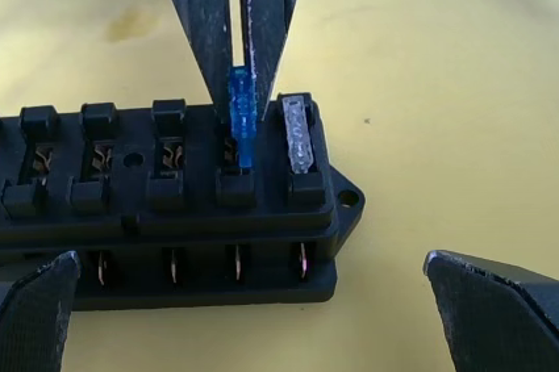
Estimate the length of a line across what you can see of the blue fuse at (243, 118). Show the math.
True span ~ 2.0 cm
Edges: (243, 66), (243, 167)
Apparent span = 167 - 66 = 101 px
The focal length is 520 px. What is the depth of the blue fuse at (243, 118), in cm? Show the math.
Depth = focal length * true span / apparent span = 520 * 2.0 / 101 = 10.3 cm
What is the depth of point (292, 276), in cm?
11.3
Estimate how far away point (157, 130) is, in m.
0.116
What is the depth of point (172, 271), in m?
0.113
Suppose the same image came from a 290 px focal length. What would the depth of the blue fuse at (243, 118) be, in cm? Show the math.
Depth = focal length * true span / apparent span = 290 * 2.0 / 101 = 5.7 cm
